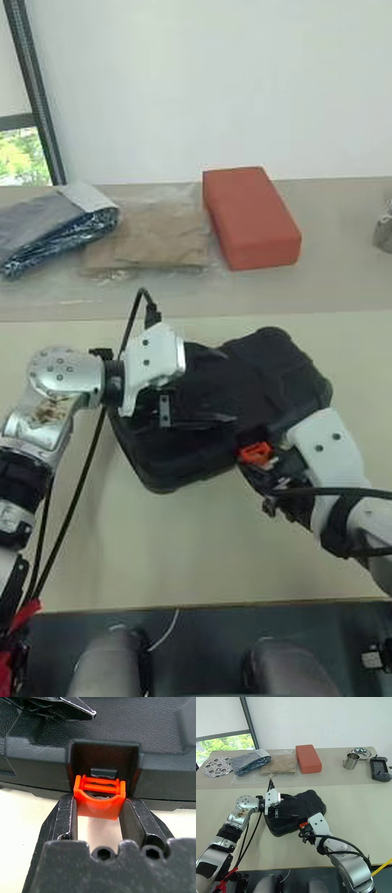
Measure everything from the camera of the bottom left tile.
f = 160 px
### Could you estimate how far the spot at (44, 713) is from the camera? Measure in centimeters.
About 9.2 cm from the camera.

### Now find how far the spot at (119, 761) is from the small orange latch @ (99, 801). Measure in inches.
Roughly 1.0 in in a straight line.

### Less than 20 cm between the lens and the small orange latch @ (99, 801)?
Yep

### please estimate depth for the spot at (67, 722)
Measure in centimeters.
Looks like 9.4 cm.

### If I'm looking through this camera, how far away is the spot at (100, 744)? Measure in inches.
Close to 3.4 in.

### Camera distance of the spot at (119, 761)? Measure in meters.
About 0.092 m from the camera.

